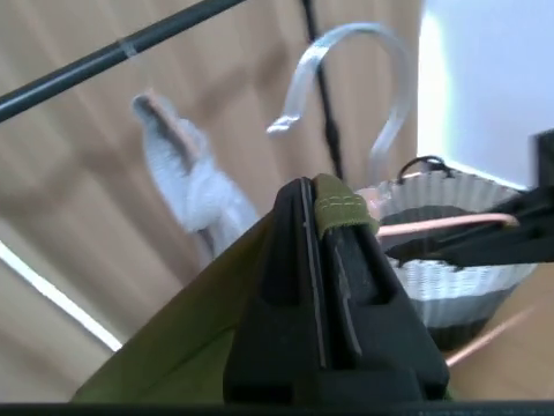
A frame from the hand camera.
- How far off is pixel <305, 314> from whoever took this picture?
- 8.1 centimetres
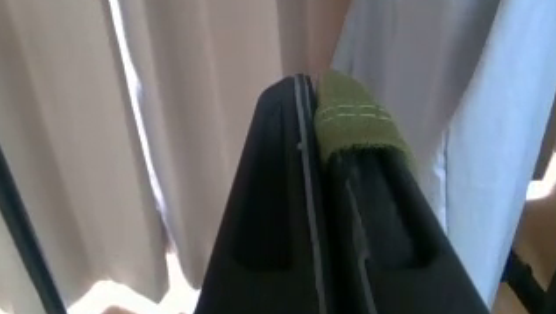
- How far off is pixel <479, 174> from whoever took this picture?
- 40.0 centimetres
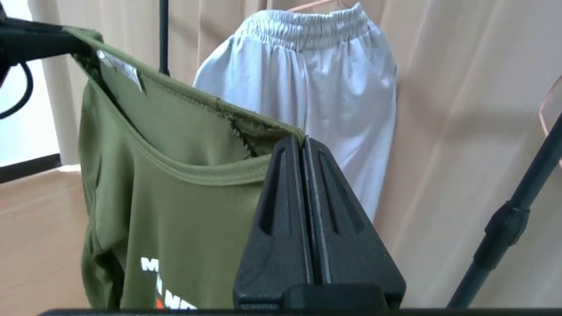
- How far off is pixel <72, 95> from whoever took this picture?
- 114.1 centimetres
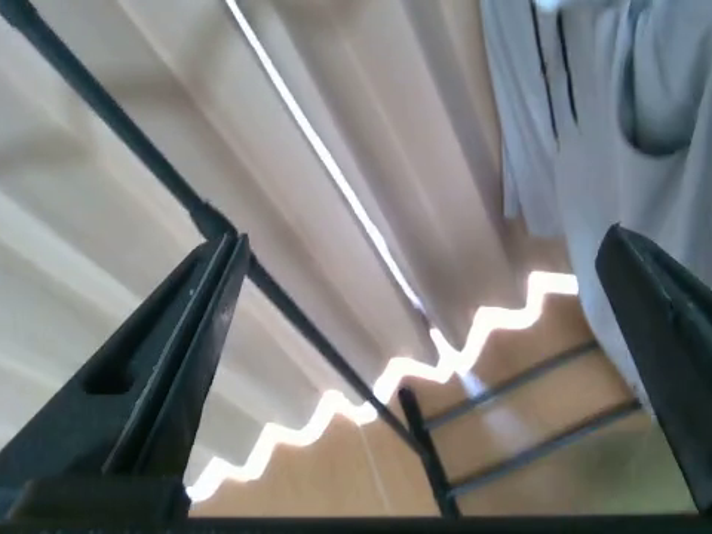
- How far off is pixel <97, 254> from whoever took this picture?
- 76.2 centimetres
